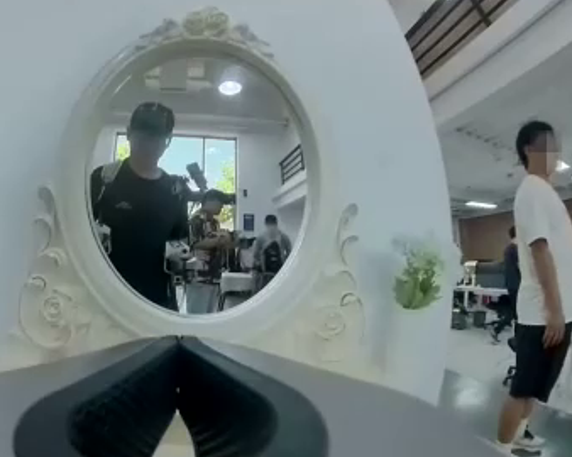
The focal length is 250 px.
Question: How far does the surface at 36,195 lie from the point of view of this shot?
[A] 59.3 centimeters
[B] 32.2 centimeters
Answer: [B]

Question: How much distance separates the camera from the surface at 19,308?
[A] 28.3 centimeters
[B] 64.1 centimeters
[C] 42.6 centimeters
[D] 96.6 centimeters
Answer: [A]

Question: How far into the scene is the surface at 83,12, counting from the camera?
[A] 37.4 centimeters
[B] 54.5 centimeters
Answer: [A]

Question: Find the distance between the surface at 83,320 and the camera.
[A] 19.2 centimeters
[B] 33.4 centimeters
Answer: [B]

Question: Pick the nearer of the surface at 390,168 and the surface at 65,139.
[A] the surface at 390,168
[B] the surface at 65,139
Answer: [B]

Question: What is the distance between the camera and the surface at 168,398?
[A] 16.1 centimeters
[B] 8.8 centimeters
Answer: [B]

